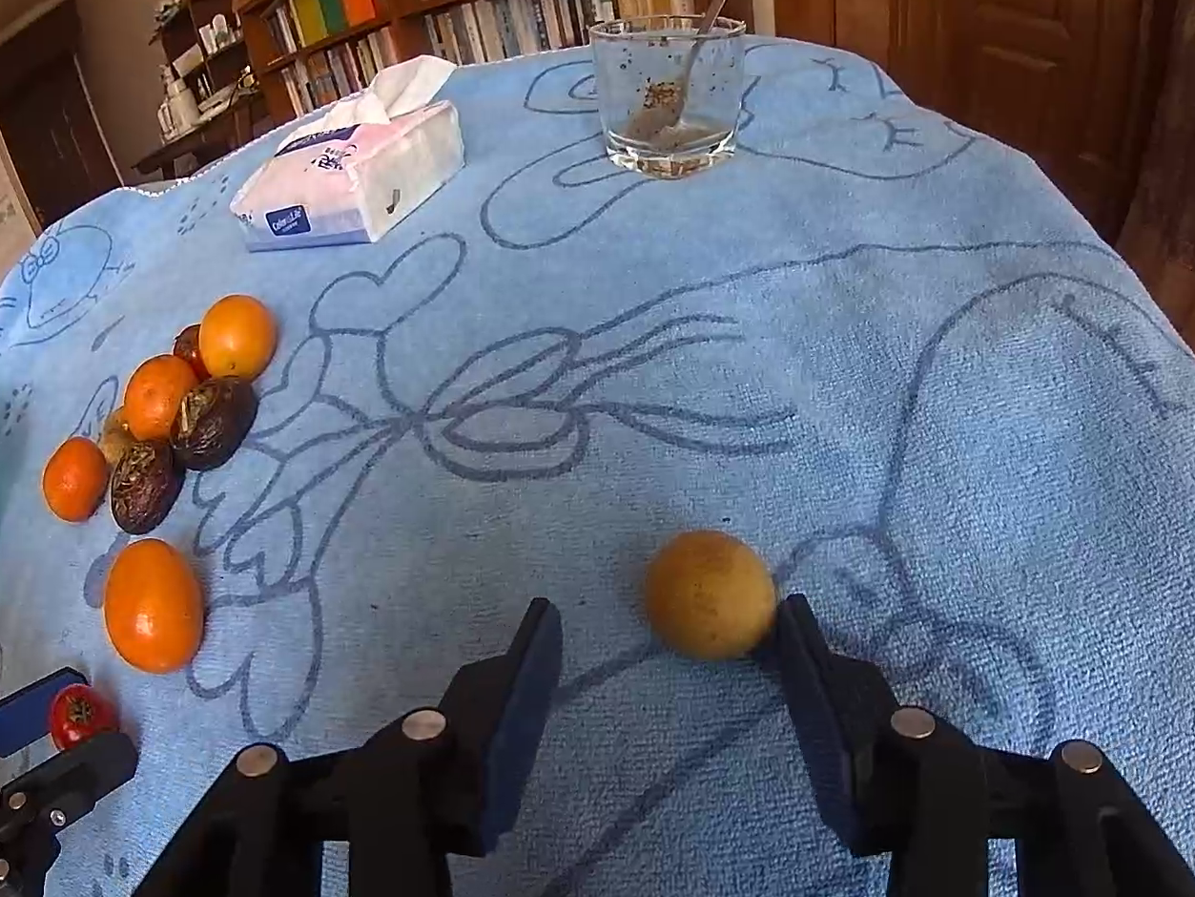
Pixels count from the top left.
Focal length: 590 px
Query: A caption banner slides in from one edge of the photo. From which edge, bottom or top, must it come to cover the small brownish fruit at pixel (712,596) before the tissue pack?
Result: bottom
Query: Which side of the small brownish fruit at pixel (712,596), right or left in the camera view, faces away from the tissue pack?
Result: right
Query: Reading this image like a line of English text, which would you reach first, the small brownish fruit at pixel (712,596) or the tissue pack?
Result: the tissue pack
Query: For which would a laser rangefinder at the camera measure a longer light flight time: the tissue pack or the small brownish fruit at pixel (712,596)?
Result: the tissue pack
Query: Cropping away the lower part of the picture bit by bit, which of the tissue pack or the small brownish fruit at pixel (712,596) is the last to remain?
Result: the tissue pack
